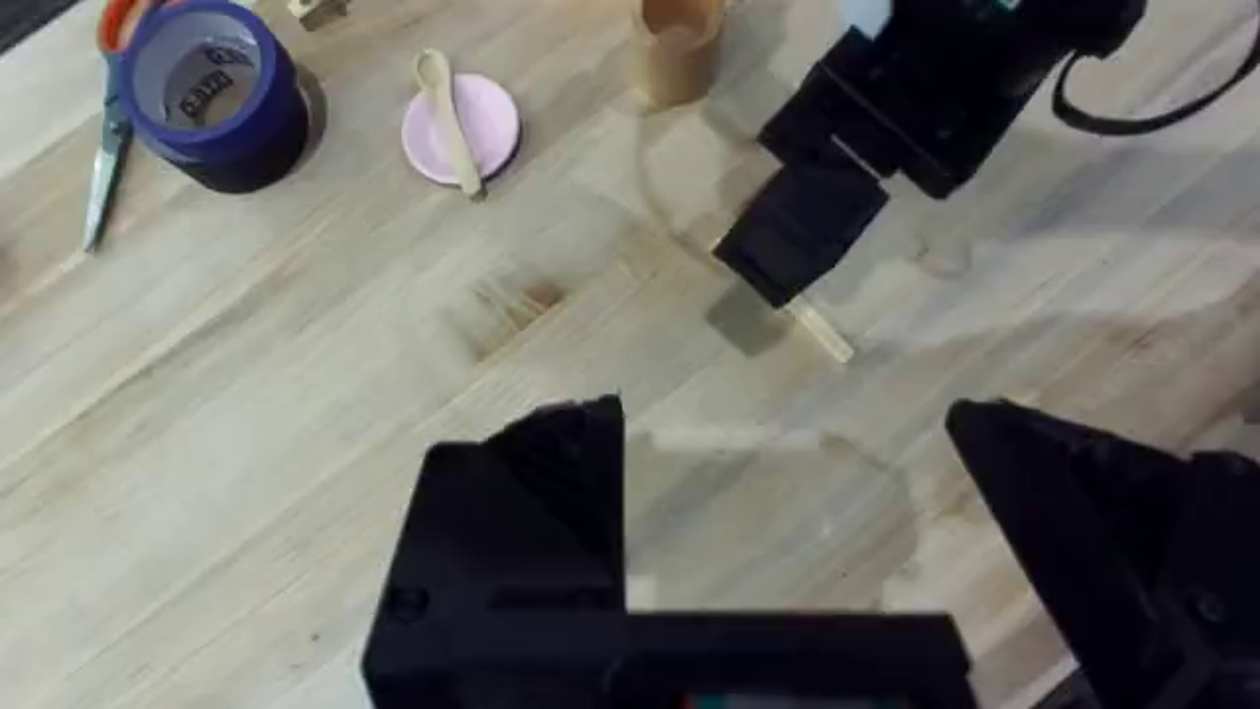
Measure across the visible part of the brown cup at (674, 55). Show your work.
Real size ≈ 5.0 cm
Edges: (636, 55), (717, 55)
Size in pixels = 717 - 636 = 81 px
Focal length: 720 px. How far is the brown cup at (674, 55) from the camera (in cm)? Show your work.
Depth = focal length * real size / size in pixels = 720 * 5.0 / 81 = 44.4 cm
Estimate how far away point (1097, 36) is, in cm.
21.6
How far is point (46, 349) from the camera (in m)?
0.48
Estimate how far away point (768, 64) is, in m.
0.49
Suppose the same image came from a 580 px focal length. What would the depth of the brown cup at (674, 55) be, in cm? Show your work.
Depth = focal length * real size / size in pixels = 580 * 5.0 / 81 = 35.8 cm
